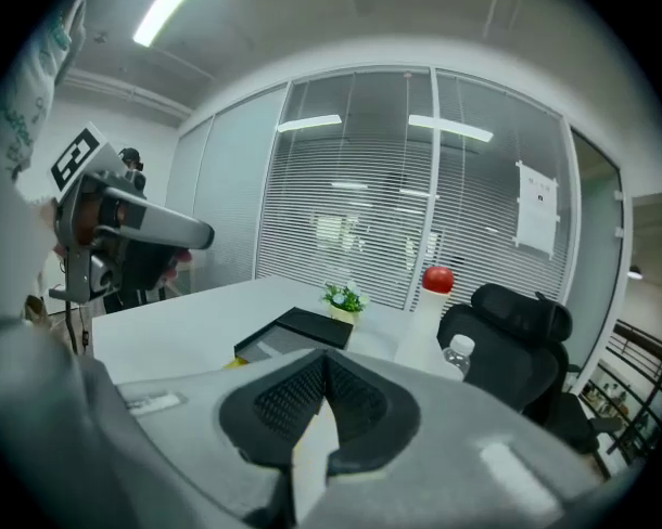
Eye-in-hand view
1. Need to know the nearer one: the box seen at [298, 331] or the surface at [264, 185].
box seen at [298, 331]
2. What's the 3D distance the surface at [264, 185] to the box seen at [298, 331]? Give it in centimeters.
116.2
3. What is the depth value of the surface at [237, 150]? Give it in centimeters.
125.8
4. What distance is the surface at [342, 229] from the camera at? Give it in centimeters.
98.5
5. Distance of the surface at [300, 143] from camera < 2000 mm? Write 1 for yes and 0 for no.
1
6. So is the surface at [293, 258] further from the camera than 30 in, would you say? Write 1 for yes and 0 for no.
1
